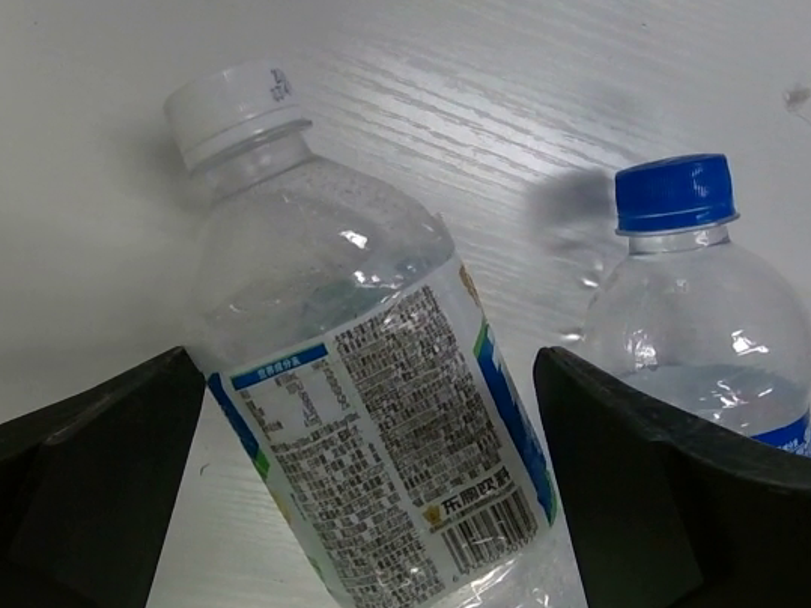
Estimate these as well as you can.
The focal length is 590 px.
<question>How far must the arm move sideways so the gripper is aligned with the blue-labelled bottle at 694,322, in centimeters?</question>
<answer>Around 8.8 centimeters to the right.</answer>
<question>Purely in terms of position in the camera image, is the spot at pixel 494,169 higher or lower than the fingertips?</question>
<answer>In the camera image, the spot at pixel 494,169 appears higher than the fingertips.</answer>
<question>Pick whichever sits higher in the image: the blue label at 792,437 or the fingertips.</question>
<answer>In the image, the fingertips appear higher than the blue label at 792,437.</answer>
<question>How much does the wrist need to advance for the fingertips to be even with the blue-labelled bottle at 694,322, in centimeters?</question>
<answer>That'd be 1.1 centimeters.</answer>
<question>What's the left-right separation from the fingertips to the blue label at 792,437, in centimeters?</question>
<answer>10.9 centimeters to the right, roughly.</answer>
